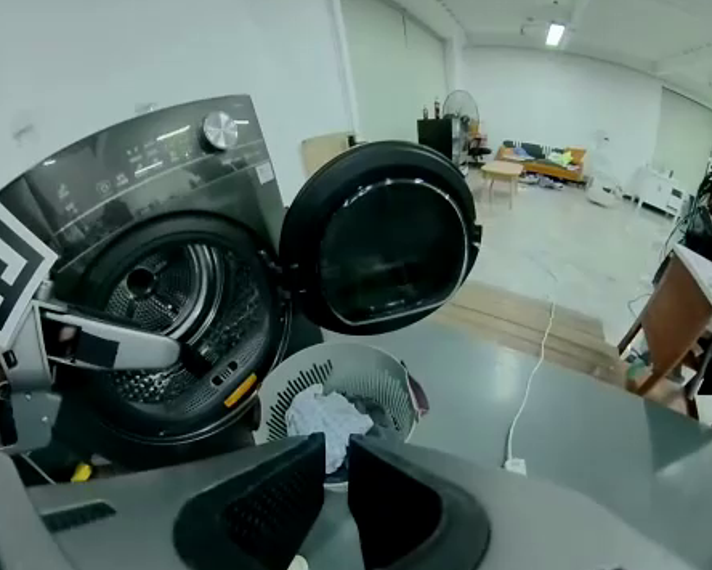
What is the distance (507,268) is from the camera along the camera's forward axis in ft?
5.90

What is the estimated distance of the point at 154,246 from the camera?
303 mm

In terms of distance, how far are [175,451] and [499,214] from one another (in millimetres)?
3503

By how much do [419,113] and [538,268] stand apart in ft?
8.71

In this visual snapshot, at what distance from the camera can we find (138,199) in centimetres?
26.1

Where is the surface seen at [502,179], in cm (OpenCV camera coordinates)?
(186.9, -139.2, 279.6)

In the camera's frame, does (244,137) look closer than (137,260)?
No

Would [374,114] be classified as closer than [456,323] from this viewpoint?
No

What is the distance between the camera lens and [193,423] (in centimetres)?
40.9

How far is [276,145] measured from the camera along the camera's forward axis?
52.62 inches

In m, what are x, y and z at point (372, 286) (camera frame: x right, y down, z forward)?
(0.038, 0.003, 0.540)

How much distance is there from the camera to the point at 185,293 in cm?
77.1

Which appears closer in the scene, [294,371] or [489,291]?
[294,371]

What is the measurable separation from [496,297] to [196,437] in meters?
1.52

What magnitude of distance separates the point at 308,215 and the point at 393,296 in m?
0.27

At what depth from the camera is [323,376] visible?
638 mm

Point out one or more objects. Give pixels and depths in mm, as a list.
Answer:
- basket (380, 371): 582 mm

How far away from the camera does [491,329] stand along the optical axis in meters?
1.05
